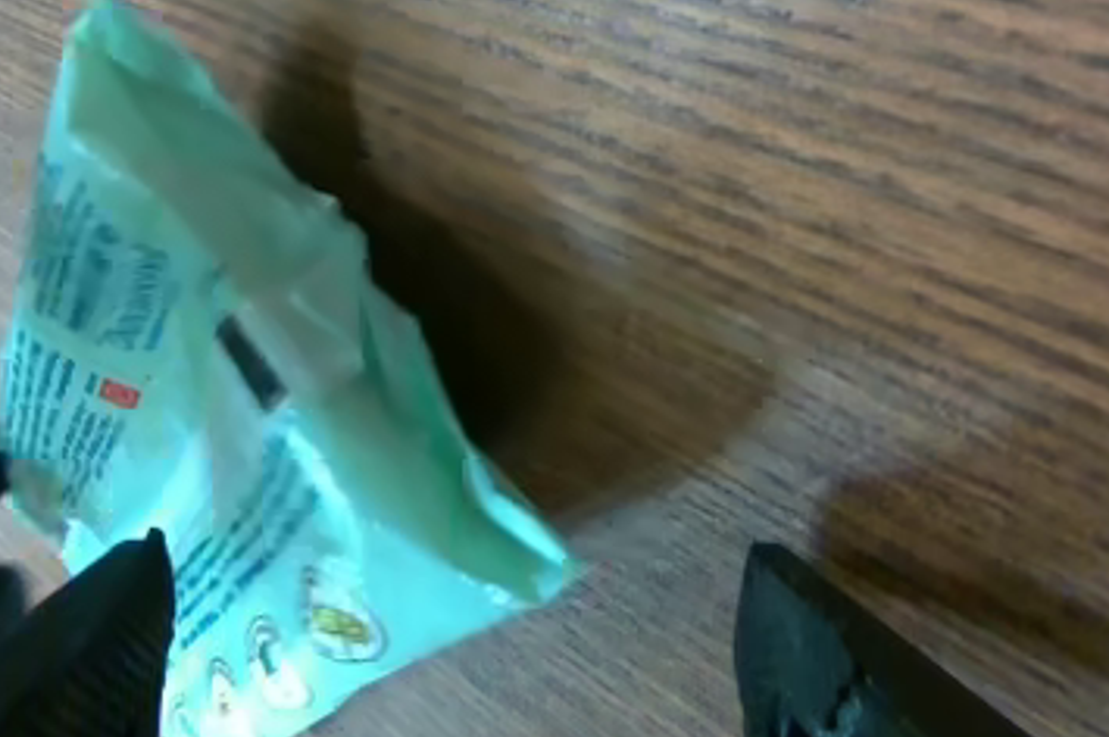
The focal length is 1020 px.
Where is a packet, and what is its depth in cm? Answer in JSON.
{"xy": [223, 413], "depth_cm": 11.0}
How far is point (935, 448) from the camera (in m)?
0.085
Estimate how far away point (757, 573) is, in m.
0.088
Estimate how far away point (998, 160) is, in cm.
7.4
